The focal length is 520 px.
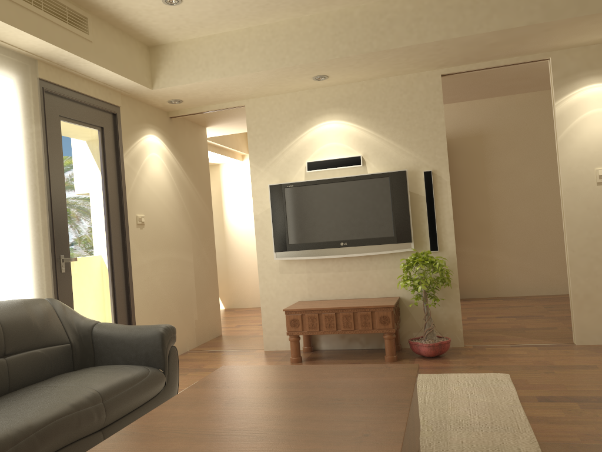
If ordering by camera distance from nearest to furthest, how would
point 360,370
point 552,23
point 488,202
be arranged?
point 360,370 → point 552,23 → point 488,202

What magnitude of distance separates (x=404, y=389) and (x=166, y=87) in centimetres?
367

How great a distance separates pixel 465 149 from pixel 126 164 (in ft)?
17.0

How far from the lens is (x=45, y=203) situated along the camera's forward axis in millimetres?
3799

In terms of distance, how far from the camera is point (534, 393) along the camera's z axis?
3.41 metres

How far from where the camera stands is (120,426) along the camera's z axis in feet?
9.17

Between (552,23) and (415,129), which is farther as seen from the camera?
(415,129)

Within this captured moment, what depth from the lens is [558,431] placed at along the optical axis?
2.78m

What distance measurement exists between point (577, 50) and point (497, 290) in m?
4.12

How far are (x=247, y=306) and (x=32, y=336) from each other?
5.93 meters

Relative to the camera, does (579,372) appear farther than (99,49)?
No

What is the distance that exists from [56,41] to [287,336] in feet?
10.9

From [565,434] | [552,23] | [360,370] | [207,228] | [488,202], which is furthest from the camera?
[488,202]

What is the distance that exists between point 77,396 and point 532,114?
285 inches

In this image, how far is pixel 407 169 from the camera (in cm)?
497

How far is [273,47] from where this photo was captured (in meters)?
4.50

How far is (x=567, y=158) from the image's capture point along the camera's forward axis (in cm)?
459

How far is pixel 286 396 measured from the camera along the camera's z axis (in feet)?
7.17

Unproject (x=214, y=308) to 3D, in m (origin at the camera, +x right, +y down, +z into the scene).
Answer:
(-1.05, 1.01, 6.38)

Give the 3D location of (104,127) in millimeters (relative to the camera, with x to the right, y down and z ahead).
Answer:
(-1736, -872, 4616)

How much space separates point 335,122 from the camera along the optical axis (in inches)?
203

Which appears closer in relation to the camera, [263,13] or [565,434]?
[565,434]

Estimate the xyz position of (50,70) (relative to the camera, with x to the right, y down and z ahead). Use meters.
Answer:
(-1.90, -1.18, 3.96)
